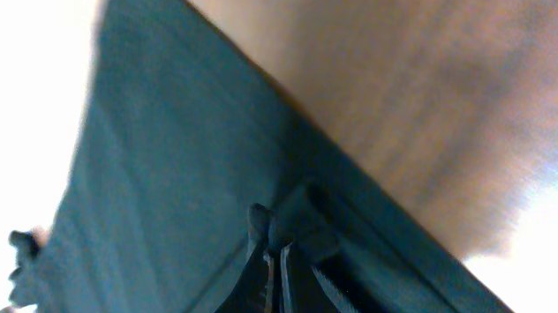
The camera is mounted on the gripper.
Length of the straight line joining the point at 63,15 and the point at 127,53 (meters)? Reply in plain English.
Going straight from the point at 63,15 to the point at 127,53 covers 0.085 m.
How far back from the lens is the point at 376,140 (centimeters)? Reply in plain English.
In camera coordinates, the point at 376,140 has a depth of 9.7 cm.
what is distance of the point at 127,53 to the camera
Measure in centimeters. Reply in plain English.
The depth of the point at 127,53 is 16.5 cm.
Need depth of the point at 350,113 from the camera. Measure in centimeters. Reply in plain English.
The point at 350,113 sits 10.0 cm from the camera.
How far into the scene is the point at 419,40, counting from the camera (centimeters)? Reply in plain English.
Looking through the camera, the point at 419,40 is about 8.4 cm away.
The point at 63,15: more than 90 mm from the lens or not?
yes
